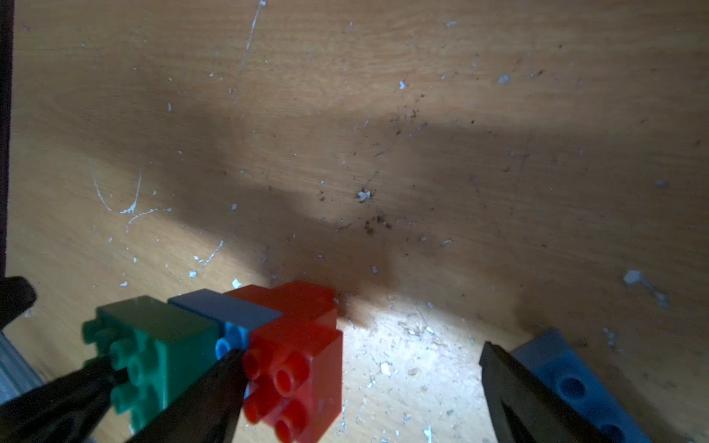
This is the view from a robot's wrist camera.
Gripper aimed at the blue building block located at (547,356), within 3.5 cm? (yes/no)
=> No.
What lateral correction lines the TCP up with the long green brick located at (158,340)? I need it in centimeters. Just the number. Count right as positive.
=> -6.8
